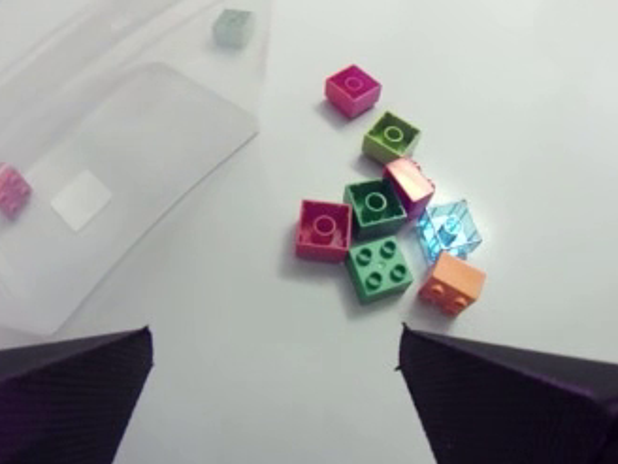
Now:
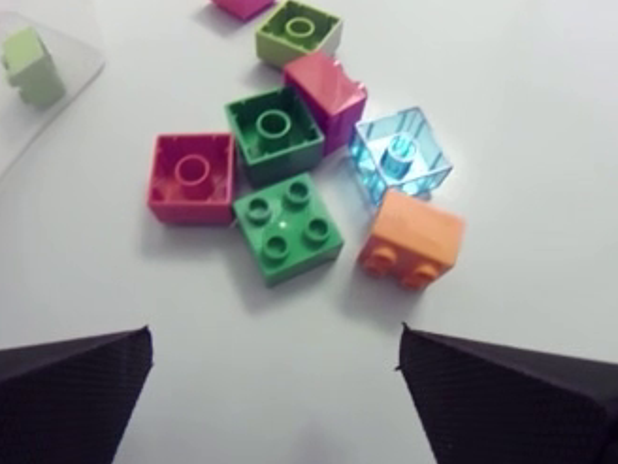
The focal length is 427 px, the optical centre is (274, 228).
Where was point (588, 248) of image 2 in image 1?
[569, 300]
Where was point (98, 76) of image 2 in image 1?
[251, 140]
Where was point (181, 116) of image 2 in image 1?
[306, 180]
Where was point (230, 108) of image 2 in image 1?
[349, 187]
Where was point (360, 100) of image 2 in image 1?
[431, 193]
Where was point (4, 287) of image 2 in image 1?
[173, 286]
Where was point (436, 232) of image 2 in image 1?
[468, 279]
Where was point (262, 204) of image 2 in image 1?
[368, 252]
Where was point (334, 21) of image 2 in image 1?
[416, 132]
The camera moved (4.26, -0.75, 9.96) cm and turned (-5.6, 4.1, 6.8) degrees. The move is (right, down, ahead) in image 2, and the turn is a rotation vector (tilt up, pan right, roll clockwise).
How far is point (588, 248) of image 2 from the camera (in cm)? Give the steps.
Match in image 1: (569, 300)
Lens distortion: too large to triangulate
Depth by eye ≈ 16.9 cm
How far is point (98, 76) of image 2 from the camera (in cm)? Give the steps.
Match in image 1: (251, 140)
Lens distortion: too large to triangulate
Depth by eye ≈ 20.8 cm
